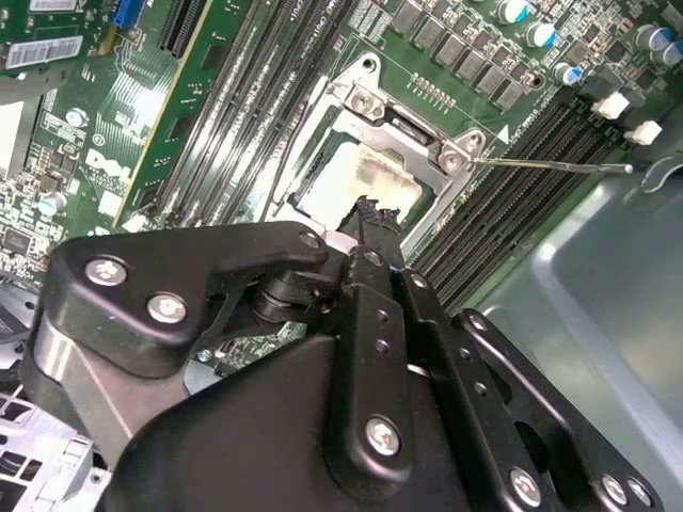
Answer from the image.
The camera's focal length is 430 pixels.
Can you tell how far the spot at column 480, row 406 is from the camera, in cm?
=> 7.8 cm
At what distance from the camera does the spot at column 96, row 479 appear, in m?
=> 0.186 m
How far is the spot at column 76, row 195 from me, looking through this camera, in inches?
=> 7.7 in
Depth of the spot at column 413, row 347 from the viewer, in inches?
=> 4.1 in
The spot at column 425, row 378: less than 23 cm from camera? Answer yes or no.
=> Yes
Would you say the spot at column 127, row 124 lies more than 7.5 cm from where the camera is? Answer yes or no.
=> Yes
